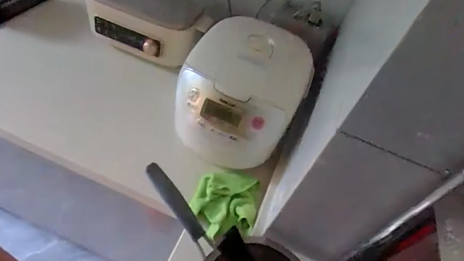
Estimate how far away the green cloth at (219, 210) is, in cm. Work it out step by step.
Endpoints: (188, 205), (256, 205)
Physical span ≈ 13.7 cm
Span in pixels = 256 − 188 = 68 px
Focal length ≈ 310 px
Distance = focal length × physical span ÷ span in pixels = 310 × 13.7 ÷ 68 = 62.5 cm
